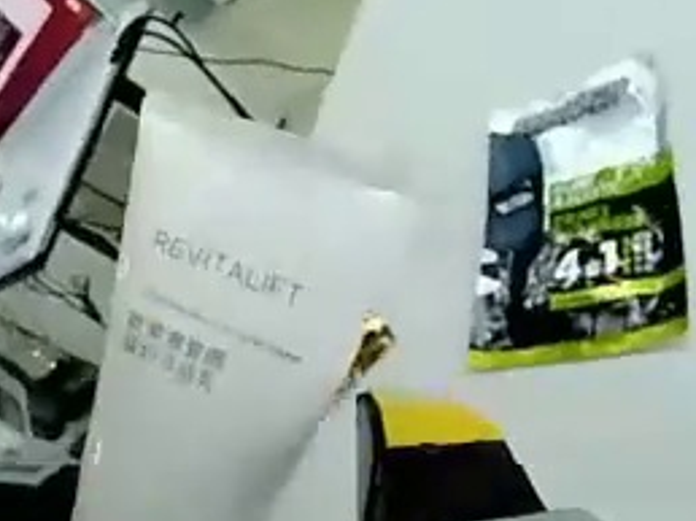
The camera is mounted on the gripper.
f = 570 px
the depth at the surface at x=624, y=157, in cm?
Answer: 26.7 cm
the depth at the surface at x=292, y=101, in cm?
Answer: 231.0 cm
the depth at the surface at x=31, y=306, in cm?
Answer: 154.3 cm
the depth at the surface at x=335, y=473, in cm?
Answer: 30.9 cm
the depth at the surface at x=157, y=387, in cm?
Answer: 10.5 cm
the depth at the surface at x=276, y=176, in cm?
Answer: 9.8 cm
